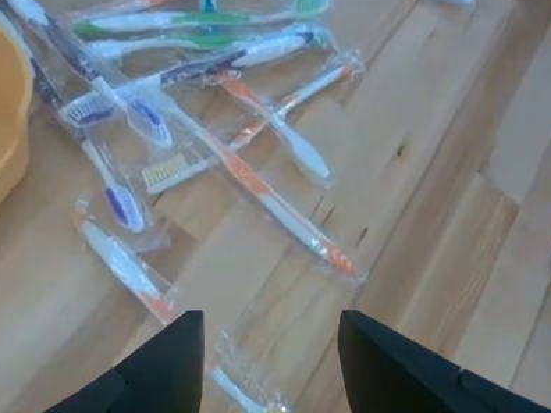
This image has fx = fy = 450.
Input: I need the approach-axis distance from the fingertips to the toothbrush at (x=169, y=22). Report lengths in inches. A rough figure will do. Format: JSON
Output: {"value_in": 9}
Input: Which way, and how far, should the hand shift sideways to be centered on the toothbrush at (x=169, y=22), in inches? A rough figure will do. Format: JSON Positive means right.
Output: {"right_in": -2}
